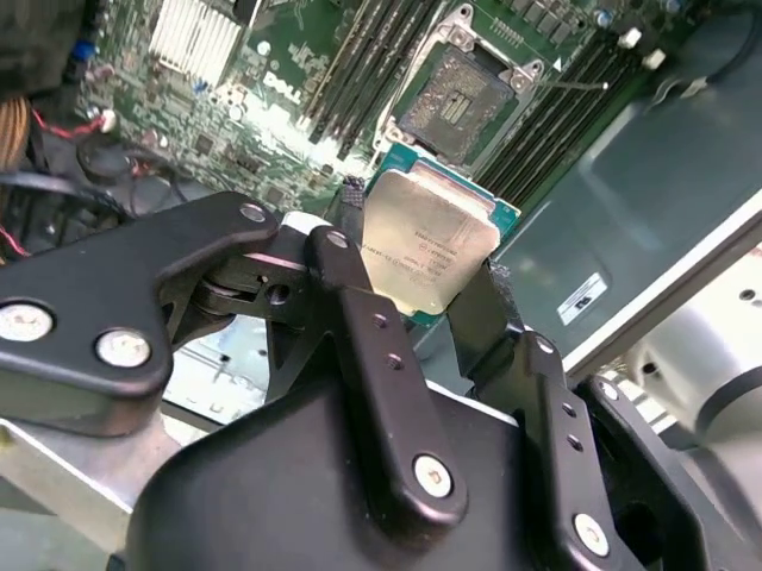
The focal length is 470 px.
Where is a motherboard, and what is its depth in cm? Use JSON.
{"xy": [276, 100], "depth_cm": 30.8}
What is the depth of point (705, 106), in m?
0.243
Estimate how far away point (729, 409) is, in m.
0.322
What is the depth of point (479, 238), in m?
0.143
